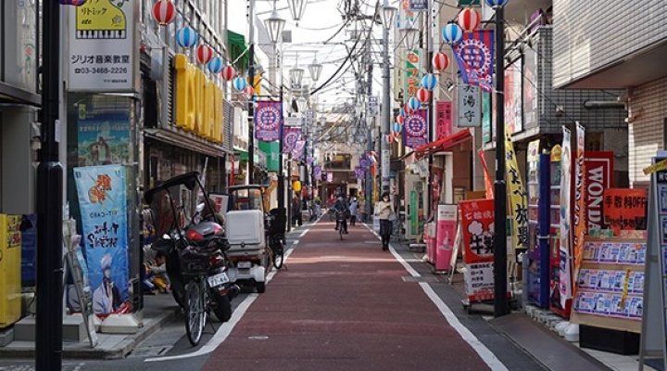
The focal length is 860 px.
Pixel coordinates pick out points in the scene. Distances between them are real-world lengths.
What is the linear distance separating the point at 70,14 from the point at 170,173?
36.6ft

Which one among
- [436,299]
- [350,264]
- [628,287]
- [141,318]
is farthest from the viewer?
[350,264]

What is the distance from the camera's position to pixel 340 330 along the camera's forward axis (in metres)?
12.0

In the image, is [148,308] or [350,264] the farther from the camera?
[350,264]

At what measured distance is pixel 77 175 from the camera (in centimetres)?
1210

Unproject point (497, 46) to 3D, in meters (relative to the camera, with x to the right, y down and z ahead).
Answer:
(2.61, -2.21, 13.74)

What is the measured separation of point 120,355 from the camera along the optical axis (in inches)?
403

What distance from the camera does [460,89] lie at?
23.1 metres

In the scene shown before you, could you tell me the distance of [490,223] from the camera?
15.3m

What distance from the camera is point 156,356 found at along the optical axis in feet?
34.0

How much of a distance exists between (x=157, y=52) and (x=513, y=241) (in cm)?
784

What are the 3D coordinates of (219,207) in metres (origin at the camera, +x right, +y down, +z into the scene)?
(-2.62, 0.50, 19.75)

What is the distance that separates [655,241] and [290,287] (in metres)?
11.2

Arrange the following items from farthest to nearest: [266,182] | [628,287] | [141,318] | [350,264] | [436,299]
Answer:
[266,182], [350,264], [436,299], [141,318], [628,287]

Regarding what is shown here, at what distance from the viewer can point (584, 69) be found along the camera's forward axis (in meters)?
13.4

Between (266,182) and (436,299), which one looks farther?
(266,182)

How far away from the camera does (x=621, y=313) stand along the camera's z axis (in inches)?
399

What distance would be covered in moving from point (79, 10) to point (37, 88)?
1268 mm

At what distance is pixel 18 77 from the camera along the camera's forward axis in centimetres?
1146

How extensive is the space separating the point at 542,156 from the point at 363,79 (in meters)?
35.3

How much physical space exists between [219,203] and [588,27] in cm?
981

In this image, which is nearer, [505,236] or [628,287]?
[628,287]

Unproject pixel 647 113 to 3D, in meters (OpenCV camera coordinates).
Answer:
(5.08, -1.16, 13.94)
